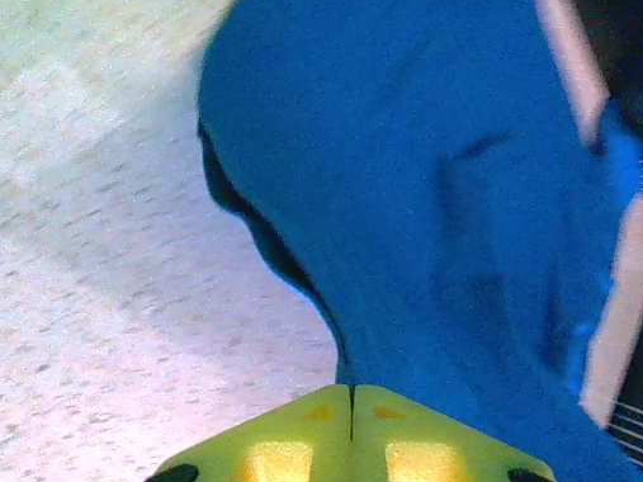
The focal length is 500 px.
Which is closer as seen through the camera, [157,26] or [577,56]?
[157,26]

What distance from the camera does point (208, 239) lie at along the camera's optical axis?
0.257m

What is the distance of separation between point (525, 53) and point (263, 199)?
0.292 m

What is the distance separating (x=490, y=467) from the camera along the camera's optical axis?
62 millimetres

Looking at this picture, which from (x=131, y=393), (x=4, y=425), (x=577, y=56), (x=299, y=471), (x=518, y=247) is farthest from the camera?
(x=577, y=56)

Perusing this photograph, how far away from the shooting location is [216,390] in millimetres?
276

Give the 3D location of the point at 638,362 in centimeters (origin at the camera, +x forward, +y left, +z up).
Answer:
(77.1, -51.3, -19.6)

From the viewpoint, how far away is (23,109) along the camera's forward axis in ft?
0.643

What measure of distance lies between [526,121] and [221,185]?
0.973ft

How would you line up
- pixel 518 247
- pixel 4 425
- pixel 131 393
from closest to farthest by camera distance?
pixel 4 425, pixel 131 393, pixel 518 247

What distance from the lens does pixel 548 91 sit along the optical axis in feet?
1.447

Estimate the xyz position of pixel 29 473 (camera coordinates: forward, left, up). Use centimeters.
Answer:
(22.2, 12.7, -10.2)

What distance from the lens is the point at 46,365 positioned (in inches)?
8.59

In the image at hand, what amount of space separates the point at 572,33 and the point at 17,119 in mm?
481

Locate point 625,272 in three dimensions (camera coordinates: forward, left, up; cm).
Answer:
(68.4, -43.7, -4.5)

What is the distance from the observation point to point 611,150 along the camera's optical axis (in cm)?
54.8

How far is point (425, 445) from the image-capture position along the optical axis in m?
0.070

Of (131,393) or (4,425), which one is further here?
(131,393)

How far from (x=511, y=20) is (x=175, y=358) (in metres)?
0.357

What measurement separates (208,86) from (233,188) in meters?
0.051

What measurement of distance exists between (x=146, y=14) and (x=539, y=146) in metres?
0.356

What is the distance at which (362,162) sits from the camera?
29.6 cm

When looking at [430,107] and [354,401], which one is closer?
[354,401]
